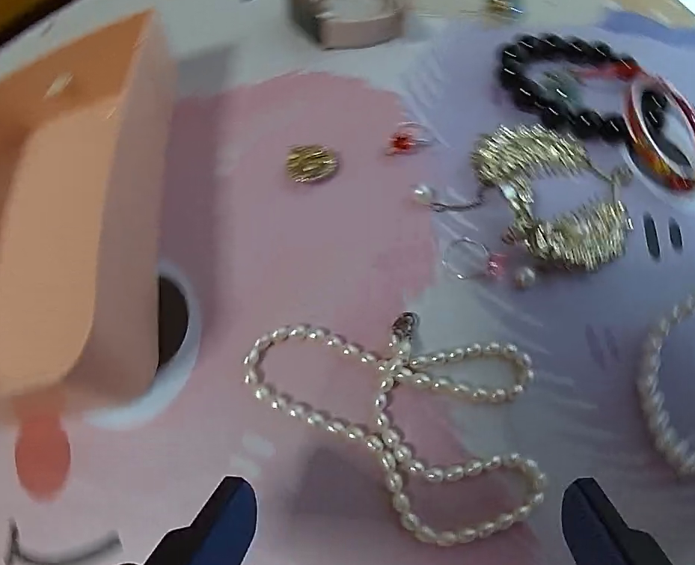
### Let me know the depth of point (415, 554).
12.6 centimeters.

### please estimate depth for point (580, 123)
18.3 centimeters.

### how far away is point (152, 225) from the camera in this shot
17.4 centimeters.

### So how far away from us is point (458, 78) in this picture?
21.0 centimeters.

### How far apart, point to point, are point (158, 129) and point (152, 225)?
5.1 centimeters.

